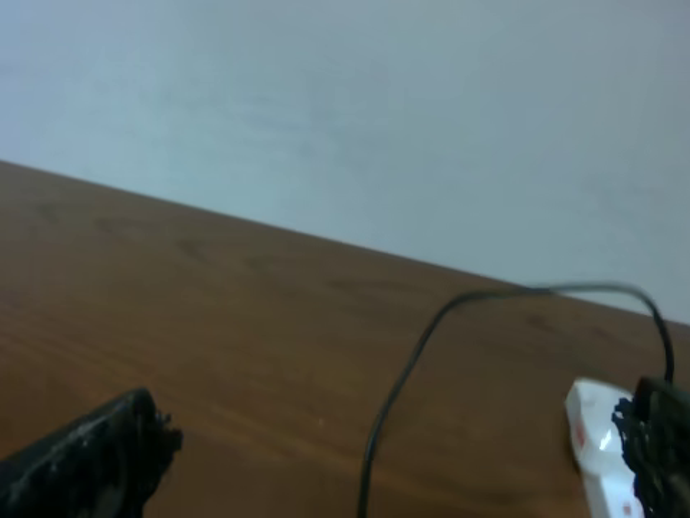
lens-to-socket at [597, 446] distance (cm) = 30
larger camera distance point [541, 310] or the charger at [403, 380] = point [541, 310]
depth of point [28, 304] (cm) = 45
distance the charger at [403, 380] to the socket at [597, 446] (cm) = 16
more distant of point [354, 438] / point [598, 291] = point [598, 291]
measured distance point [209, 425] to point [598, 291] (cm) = 49
